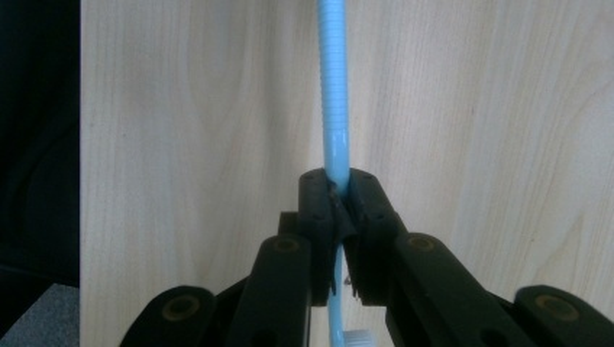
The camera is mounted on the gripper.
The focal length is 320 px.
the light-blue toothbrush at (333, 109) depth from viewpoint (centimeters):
8.6
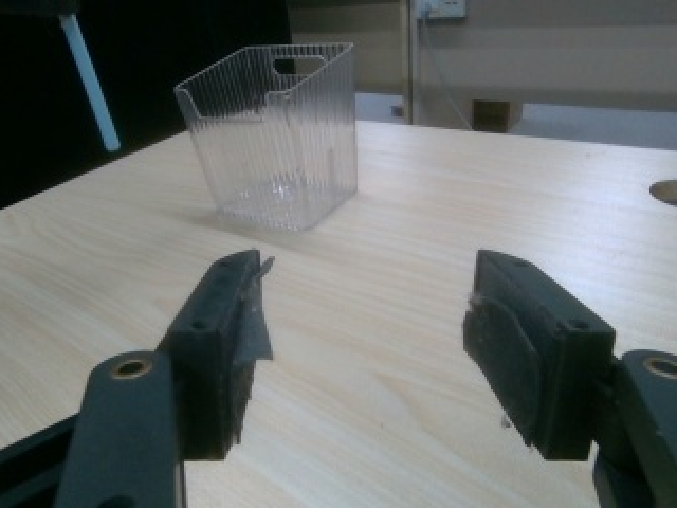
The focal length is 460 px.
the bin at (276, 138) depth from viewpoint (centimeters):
30.9
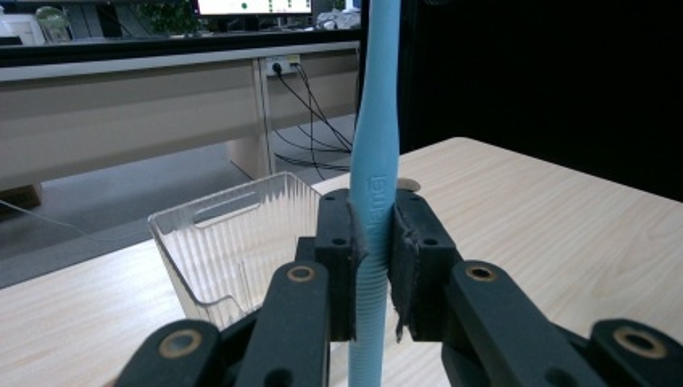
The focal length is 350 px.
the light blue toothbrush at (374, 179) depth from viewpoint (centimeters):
9.0
